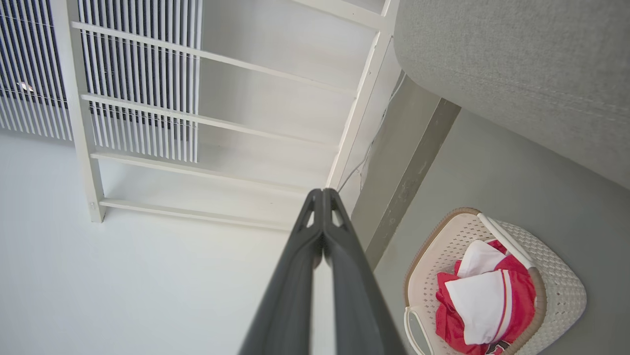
Find the depth of the basket at pixel (566, 296). Answer in millimeters. Answer in a sentence.

The z-distance from the camera to the basket at pixel (566, 296) is 296 mm.

Give me the range from the camera to point (475, 102). Answer in millimeters. Answer in a sentence.

The camera is separated from point (475, 102) by 262 mm.

quick check: point (194, 179) or point (192, 23) closer to cam? Answer in a sentence.

Looking at point (194, 179) and point (192, 23), the camera sits closer to point (192, 23).

I'd like the distance from the camera to point (414, 70). Answer in millimeters. Answer in a sentence.

From the viewpoint of this photo, point (414, 70) is 377 mm away.

Using depth, how far is point (192, 23) from point (194, 179)? Answer in millimeters. Answer in a sentence.

The distance from point (192, 23) to point (194, 179) is 568 mm.

